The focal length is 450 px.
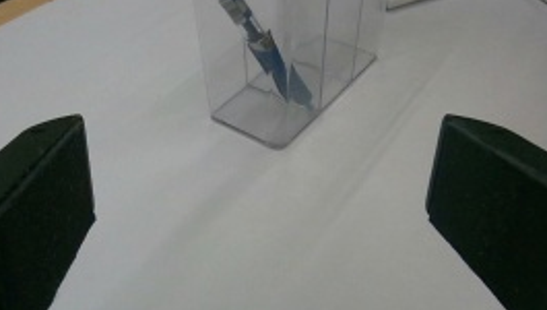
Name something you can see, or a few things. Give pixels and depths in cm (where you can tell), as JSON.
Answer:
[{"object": "blue pen", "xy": [236, 7], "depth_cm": 22.3}, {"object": "clear plastic holder", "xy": [294, 27]}]

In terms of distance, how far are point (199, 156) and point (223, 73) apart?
51mm

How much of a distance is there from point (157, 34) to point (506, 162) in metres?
0.340

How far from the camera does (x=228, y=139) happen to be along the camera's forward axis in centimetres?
27.7

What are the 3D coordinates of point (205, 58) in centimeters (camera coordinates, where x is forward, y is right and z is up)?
(25.8, -4.0, 5.6)

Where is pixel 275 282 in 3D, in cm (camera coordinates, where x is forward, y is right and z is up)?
(20.4, 0.0, -5.8)

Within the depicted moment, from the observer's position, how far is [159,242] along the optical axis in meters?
0.220

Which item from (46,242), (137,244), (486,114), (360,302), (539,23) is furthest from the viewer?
(539,23)

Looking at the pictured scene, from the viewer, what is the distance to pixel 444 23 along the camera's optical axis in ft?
1.218

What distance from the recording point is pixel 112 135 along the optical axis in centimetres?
28.0

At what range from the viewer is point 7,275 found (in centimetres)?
6.7

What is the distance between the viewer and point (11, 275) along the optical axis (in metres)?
0.068

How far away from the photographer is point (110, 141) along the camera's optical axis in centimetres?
27.6

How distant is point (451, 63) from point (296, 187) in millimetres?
162

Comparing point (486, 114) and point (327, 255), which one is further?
point (486, 114)

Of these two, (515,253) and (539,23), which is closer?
(515,253)

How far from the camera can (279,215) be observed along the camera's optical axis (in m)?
0.232

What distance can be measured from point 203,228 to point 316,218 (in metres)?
0.058
